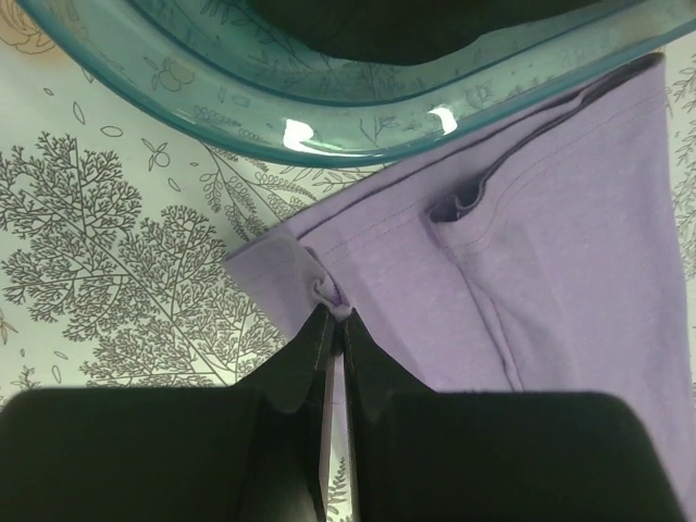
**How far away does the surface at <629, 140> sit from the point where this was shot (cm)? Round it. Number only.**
22

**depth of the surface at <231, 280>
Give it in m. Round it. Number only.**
0.19

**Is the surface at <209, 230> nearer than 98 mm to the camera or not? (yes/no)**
no

